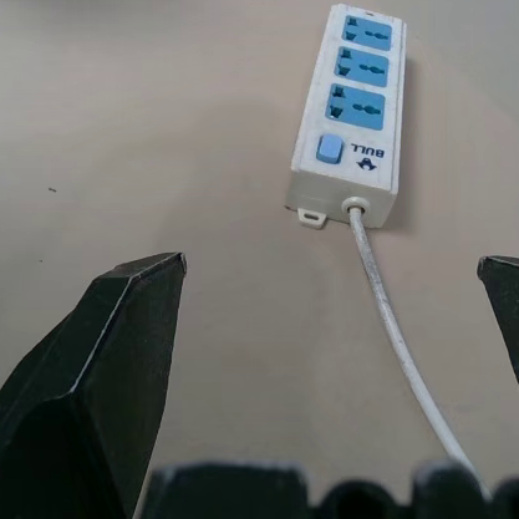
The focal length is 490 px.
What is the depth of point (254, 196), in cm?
28.0
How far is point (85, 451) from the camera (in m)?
0.06
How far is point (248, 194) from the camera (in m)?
0.28
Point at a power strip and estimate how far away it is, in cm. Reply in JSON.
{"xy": [346, 154], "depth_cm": 25.9}
